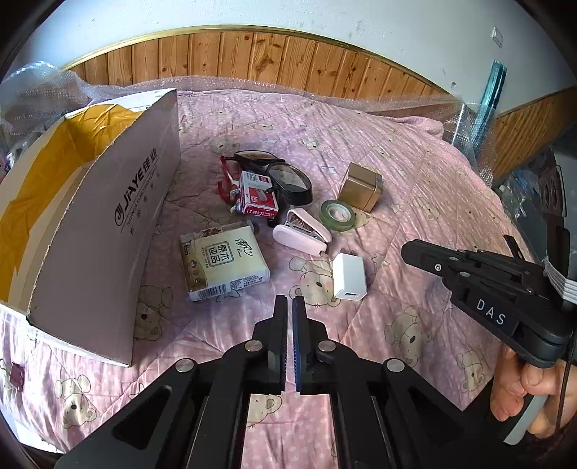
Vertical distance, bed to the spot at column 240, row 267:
2.4 cm
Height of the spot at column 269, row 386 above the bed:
11.1 cm
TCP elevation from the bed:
7.0 cm
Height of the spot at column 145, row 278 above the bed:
0.0 cm
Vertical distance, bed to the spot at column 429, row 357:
0.0 cm
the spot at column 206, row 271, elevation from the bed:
2.4 cm
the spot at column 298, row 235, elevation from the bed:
1.6 cm
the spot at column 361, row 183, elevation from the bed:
3.9 cm
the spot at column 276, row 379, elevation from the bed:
11.2 cm
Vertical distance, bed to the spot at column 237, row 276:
2.3 cm
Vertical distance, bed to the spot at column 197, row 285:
2.2 cm
